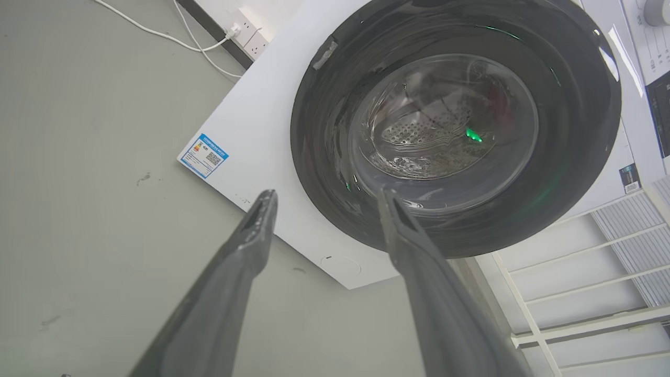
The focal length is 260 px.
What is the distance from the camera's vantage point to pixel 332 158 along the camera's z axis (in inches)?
18.84

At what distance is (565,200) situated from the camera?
40.6cm

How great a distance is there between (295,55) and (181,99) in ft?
1.646

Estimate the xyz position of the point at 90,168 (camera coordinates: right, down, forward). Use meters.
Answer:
(-0.469, -0.025, 0.475)

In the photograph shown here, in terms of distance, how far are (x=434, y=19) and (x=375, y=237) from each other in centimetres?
40.4

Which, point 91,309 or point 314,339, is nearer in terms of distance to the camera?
point 91,309

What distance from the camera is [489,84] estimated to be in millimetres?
385

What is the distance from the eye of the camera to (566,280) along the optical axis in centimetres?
111.1

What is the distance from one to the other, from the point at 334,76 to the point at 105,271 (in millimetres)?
498

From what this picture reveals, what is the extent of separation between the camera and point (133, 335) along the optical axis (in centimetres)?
40.2

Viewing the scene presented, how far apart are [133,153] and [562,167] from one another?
818 mm

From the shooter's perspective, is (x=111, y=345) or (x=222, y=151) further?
(x=222, y=151)

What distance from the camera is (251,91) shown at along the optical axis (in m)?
0.449

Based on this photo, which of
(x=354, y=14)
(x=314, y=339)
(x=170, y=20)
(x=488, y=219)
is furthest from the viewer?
(x=170, y=20)

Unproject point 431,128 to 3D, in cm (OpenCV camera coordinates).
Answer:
(18.2, -9.8, 47.9)

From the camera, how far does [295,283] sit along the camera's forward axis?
0.698 m

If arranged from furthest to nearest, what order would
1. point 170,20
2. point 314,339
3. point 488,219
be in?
point 170,20
point 314,339
point 488,219

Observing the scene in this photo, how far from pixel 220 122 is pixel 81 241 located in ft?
1.015

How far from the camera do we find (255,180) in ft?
1.897

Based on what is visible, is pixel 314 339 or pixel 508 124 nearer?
pixel 508 124

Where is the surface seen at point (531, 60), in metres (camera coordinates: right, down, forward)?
(0.264, -0.161, 0.330)

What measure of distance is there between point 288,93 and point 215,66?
0.648 meters

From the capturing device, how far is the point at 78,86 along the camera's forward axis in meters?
0.529
